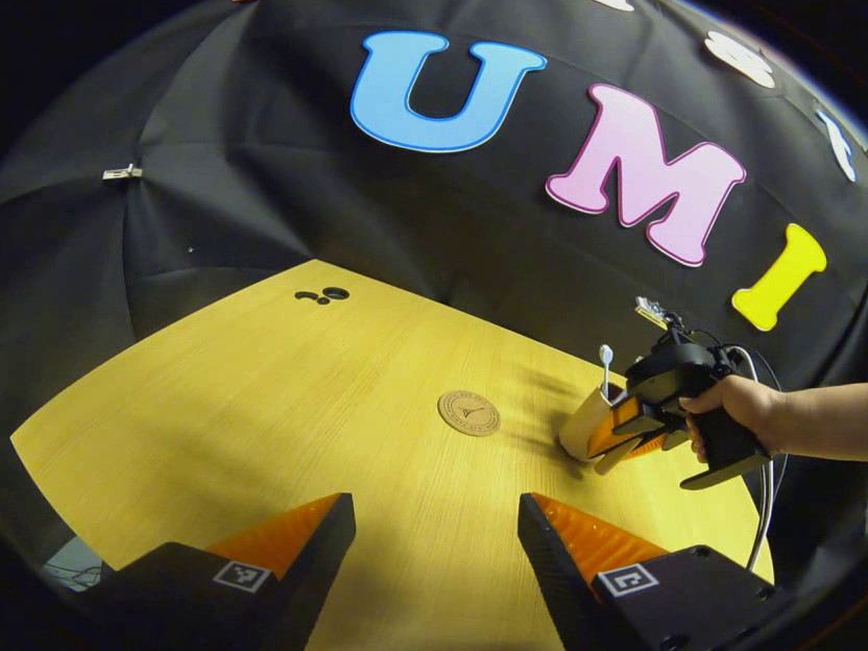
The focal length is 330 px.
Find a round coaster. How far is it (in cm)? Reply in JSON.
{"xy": [467, 411], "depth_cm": 45.1}
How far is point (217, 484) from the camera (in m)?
0.228
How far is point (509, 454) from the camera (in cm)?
40.3
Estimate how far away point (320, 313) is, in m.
0.538
